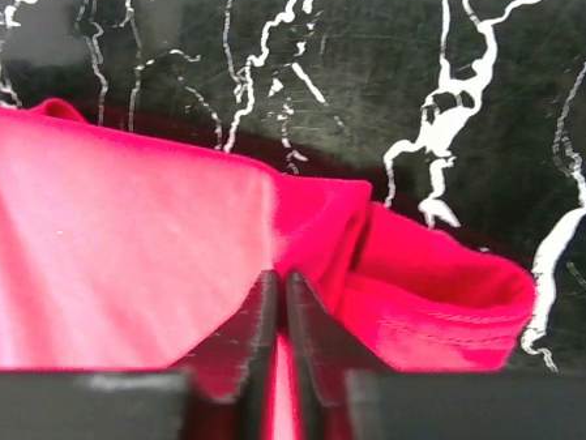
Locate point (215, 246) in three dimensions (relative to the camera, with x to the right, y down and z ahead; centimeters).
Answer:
(-2.6, 0.9, 17.3)

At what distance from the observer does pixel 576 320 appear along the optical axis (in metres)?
0.157

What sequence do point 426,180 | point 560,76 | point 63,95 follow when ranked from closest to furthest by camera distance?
point 560,76
point 426,180
point 63,95

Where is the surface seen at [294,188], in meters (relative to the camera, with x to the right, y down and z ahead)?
(0.000, -0.010, 0.162)

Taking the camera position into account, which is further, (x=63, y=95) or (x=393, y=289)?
(x=63, y=95)

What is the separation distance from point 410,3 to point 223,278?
108mm

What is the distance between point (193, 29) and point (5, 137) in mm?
80

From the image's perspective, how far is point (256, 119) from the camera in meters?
0.188

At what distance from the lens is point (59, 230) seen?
0.644 ft

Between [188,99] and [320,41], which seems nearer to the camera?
[320,41]

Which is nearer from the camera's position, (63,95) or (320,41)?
(320,41)

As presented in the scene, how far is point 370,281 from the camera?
15.6 cm

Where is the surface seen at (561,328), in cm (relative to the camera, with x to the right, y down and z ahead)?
(8.4, 3.4, 15.9)

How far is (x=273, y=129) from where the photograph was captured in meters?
0.186

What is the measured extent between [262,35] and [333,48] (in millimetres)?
27

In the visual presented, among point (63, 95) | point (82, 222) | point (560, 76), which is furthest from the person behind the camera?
point (63, 95)

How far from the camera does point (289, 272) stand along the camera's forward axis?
0.137 meters

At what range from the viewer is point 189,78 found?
196 mm

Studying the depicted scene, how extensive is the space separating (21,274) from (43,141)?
6.2 cm

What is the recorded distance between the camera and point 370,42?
0.546 ft

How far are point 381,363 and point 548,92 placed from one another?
0.356 feet

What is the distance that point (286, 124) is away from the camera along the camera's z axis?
18.3 cm

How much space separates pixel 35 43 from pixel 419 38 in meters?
0.168
